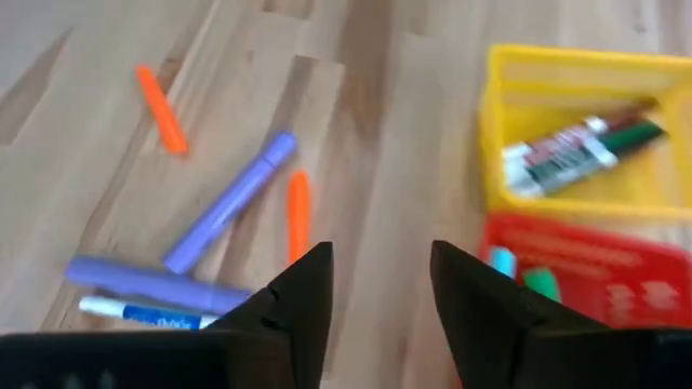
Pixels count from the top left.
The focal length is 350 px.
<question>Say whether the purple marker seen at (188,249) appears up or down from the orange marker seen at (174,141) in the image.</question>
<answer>down</answer>
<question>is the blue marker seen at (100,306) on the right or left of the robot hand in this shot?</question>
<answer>left</answer>
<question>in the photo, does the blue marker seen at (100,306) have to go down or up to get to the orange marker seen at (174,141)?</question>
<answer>up</answer>
